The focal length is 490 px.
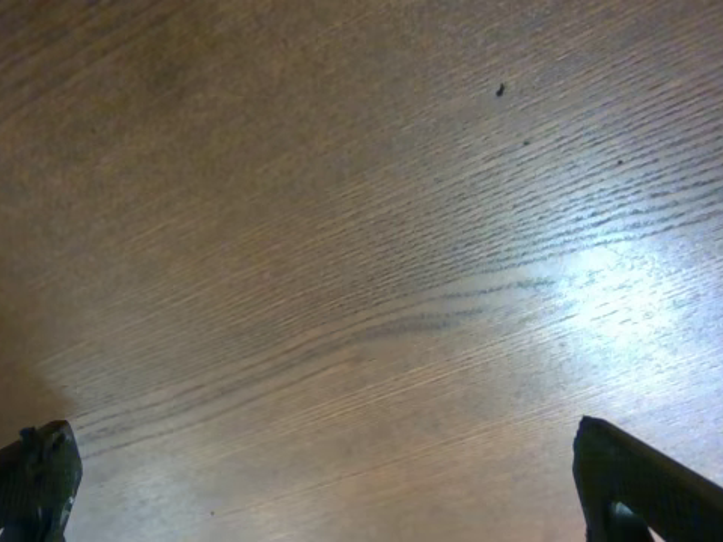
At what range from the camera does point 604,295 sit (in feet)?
0.781

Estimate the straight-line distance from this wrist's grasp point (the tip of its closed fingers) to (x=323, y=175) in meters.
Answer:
0.131

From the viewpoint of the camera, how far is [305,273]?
22.2 centimetres

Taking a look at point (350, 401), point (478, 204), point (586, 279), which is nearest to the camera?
point (478, 204)

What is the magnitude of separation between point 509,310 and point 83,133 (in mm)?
203

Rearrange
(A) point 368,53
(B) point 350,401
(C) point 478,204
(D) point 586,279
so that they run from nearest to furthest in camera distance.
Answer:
(A) point 368,53, (C) point 478,204, (D) point 586,279, (B) point 350,401

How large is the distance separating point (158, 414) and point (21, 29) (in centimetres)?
18.9

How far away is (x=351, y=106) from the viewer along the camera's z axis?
0.627 ft

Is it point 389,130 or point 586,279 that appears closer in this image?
point 389,130

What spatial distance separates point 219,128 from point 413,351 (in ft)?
0.454

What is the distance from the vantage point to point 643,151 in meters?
0.208

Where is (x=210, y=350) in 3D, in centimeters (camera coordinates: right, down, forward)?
(-7.5, 3.9, 23.7)

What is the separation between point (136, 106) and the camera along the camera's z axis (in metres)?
0.184

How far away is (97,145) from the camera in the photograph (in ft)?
0.621

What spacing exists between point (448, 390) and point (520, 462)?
0.070 m

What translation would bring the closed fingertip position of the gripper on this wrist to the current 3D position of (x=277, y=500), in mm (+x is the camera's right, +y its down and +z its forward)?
(-40, 103, 193)

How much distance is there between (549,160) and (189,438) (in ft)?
0.745

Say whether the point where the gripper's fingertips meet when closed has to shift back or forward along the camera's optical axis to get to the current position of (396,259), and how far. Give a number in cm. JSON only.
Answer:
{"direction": "forward", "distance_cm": 12.8}

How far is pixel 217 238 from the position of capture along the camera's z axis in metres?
0.211

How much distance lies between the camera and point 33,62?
0.174 m

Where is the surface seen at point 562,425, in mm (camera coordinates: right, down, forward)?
(107, 83, 273)

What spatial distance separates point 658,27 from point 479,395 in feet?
0.578

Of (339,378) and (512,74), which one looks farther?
(339,378)

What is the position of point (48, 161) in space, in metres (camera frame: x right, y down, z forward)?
(-0.130, -0.046, 0.191)

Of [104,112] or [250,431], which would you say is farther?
[250,431]

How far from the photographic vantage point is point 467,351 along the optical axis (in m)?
0.248

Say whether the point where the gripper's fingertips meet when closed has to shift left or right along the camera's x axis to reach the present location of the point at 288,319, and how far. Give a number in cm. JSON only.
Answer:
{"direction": "left", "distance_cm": 2.6}
